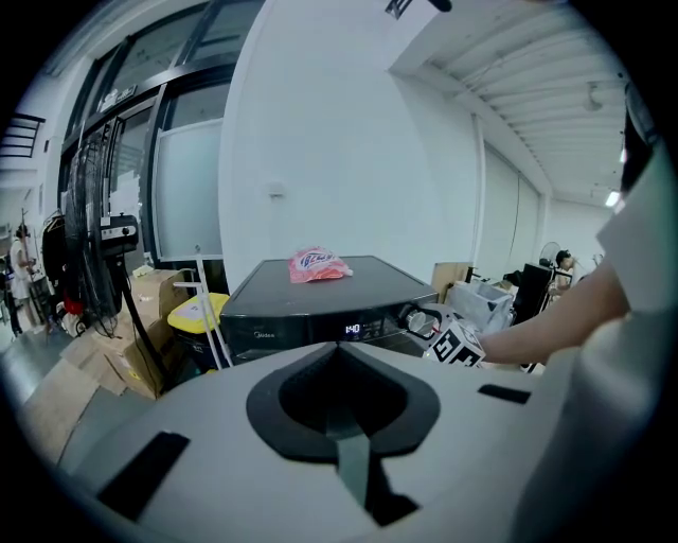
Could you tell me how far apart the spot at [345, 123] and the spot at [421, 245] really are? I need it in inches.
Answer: About 43.1 inches apart.
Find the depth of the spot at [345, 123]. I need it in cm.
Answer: 86.9 centimeters, roughly.
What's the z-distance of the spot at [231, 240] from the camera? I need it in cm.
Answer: 92.8 centimeters from the camera.
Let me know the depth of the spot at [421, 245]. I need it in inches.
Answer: I'd estimate 49.3 inches.
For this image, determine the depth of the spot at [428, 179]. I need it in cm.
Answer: It's 110.8 centimeters away.
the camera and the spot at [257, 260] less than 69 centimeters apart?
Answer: nope
